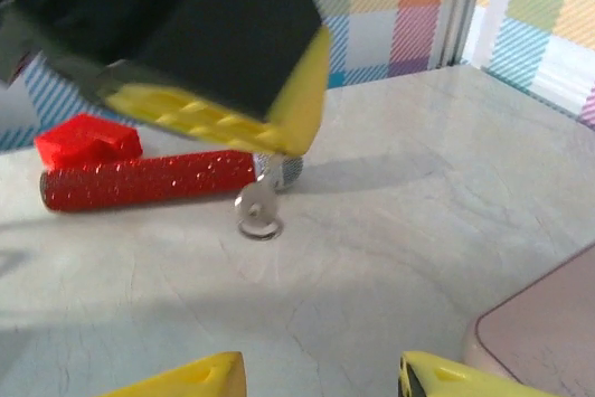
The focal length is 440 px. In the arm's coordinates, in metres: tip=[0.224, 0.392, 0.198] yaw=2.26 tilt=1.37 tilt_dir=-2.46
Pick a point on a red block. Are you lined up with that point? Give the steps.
Red block: pixel (85, 141)
Spot straight below the gripper: below the picture
Offset right in the picture ~ -0.223 m
Offset up in the picture ~ 0.330 m
Picture right, in the arm's axes = (cos(yaw), sin(yaw)) = (cos(2.26), sin(2.26)) = (-0.636, 0.772)
Picture up, in the arm's axes = (-sin(yaw), cos(yaw)) = (-0.772, -0.636)
Move = offset right * picture right + offset up * picture up = -0.223 * (-0.636, 0.772) + 0.330 * (-0.772, -0.636) = (-0.113, -0.382) m
Target = tip + move = (0.224, 0.392) + (-0.113, -0.382) = (0.111, 0.010) m
Length of the move = sqrt((-0.113)**2 + (-0.382)**2) = 0.398 m
Lined up (within 0.02 m)? 0.398 >= 0.02, so no
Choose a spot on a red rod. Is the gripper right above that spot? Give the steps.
Red rod: pixel (147, 180)
Spot straight below the gripper: below the picture
Offset right in the picture ~ -0.148 m
Offset up in the picture ~ 0.278 m
Picture right, in the arm's axes = (cos(yaw), sin(yaw)) = (cos(2.26), sin(2.26)) = (-0.636, 0.772)
Picture up, in the arm's axes = (-sin(yaw), cos(yaw)) = (-0.772, -0.636)
Move = offset right * picture right + offset up * picture up = -0.148 * (-0.636, 0.772) + 0.278 * (-0.772, -0.636) = (-0.120, -0.291) m
Target = tip + move = (0.224, 0.392) + (-0.120, -0.291) = (0.104, 0.101) m
Length of the move = sqrt((-0.120)**2 + (-0.291)**2) = 0.315 m
Lined up (within 0.02 m)? 0.315 >= 0.02, so no
